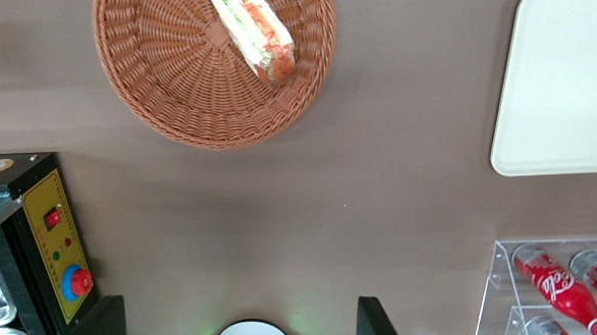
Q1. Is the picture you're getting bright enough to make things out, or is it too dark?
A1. Bright enough

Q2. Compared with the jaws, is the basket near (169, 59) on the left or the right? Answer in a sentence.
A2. I'm going with left.

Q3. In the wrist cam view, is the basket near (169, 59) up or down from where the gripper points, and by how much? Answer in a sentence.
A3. Jog 146 millimetres up.

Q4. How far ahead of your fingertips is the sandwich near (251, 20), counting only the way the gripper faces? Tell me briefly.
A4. About 298 millimetres.

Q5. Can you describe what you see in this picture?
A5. A grey-brown surface holds a round wicker basket with a wrapped sandwich in it, a white tray, a clear container of bottles and a black and yellow machine with a red knob, with dark gripper fingers at the bottom edge.

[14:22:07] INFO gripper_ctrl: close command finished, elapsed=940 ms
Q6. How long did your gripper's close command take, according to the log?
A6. 940 ms

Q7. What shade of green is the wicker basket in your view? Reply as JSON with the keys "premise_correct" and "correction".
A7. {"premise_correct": false, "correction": "The wicker basket is reddish-brown, not green."}

